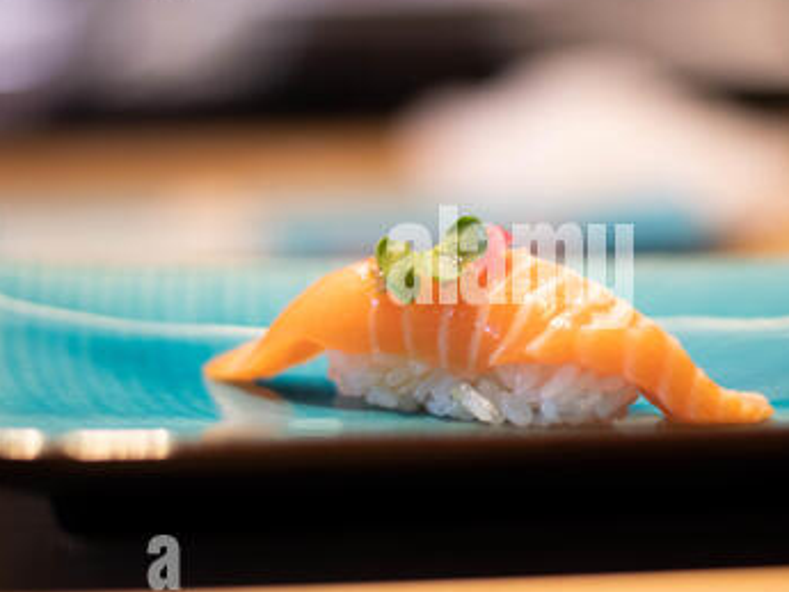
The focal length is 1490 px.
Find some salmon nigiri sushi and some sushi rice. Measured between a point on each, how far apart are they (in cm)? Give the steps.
Salmon nigiri sushi: pixel (485, 341), depth ≈ 22.9 cm
Sushi rice: pixel (483, 392), depth ≈ 22.7 cm
Difference in the image plane ≈ 0.8 cm
Depth difference = 22.9 - 22.7 = 0.2 cm
Straight-line distance = √(difference in the image plane² + depth difference²) = √(0.8² + 0.2²) = 0.8 cm
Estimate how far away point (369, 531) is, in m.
0.20
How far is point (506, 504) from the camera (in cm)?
20.2
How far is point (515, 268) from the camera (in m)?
0.23
